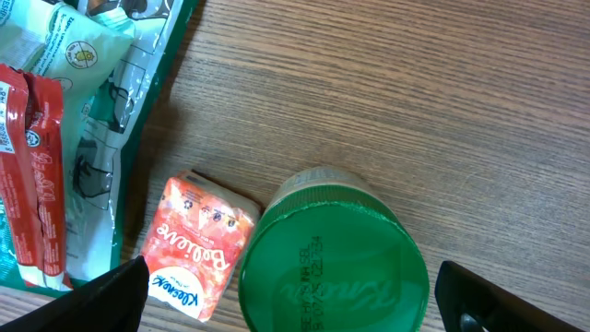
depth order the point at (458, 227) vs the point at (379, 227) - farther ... the point at (458, 227)
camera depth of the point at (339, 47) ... 0.170 m
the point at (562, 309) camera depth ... 0.181 m
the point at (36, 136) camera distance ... 0.125 m
